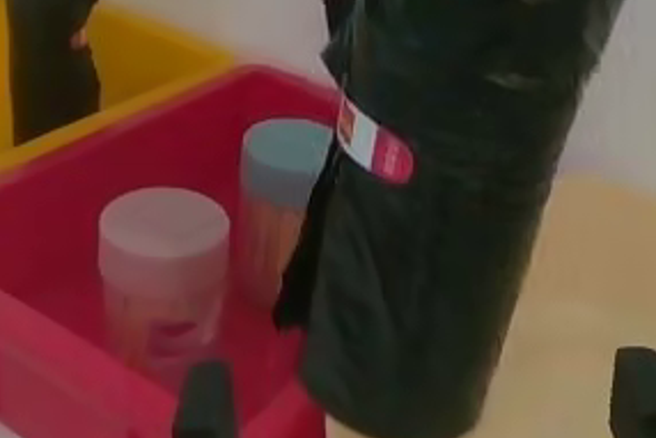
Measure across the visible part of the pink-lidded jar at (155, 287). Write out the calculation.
True size ≈ 4.4 cm
Opposite edges: (106, 287), (223, 287)
Size in pixels = 223 − 106 = 117 px
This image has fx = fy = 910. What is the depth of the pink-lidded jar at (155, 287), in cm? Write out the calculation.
Depth = focal length × true size ÷ size in pixels = 910 × 4.4 ÷ 117 = 34.2 cm
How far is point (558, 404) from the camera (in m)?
0.42
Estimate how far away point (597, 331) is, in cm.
46.9
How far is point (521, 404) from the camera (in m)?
0.42
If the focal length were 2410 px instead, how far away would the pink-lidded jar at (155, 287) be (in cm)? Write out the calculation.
Depth = focal length × true size ÷ size in pixels = 2410 × 4.4 ÷ 117 = 90.6 cm
